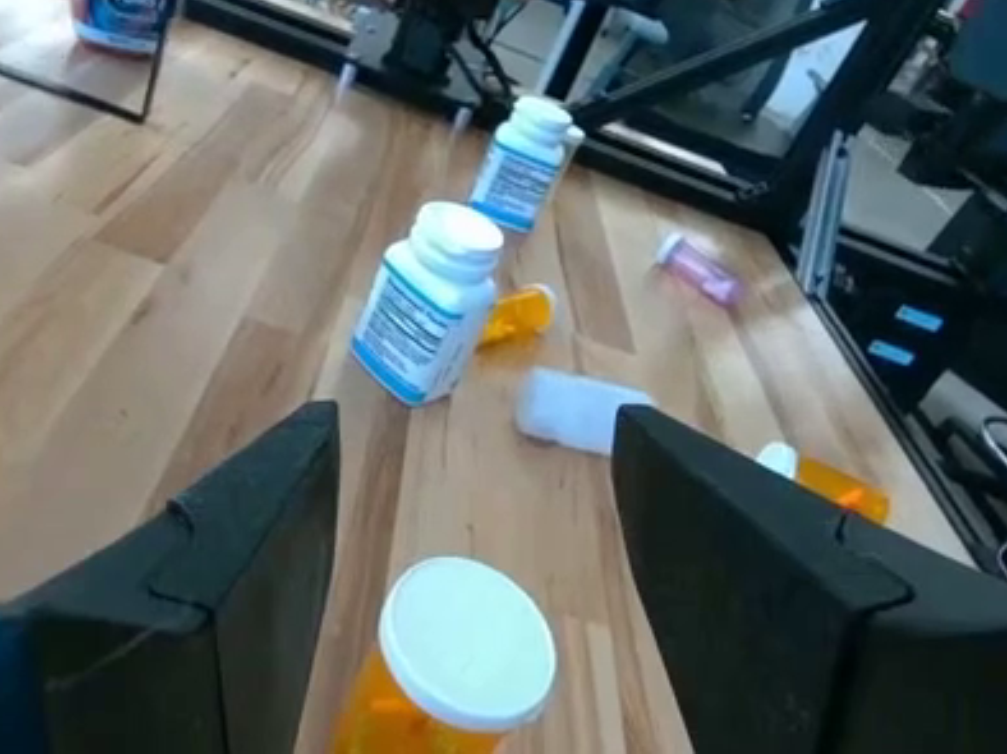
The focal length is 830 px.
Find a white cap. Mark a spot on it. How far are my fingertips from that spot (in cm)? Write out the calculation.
Where the fingertips would meet: pixel (493, 445), depth ≈ 11.0 cm
White cap: pixel (466, 640), depth ≈ 20.2 cm
Forward = object depth - fingertip depth = 20.2 - 11.0 = 9.2 cm
Right of the fingertips ≈ 0.2 cm
Down from the fingertips ≈ 6.4 cm
Distance = sqrt(forward^2 + right^2 + down^2) = sqrt(9.2^2 + 0.2^2 + 6.4^2) = 11.2 cm
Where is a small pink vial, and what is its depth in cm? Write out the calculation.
Position in the image: (686, 264)
Opposite edges: (662, 243), (734, 300)
Span in pixels = sqrt((734 - 662)^2 + (300 - 243)^2) = 92 px
True span ≈ 6.7 cm
Distance = focal length * true span / span in pixels = 830 * 6.7 / 92 = 60.4 cm
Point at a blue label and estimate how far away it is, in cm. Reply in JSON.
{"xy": [908, 315], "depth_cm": 80.2}
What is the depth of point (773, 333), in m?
0.593
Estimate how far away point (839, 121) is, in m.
0.724
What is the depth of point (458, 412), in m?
0.390
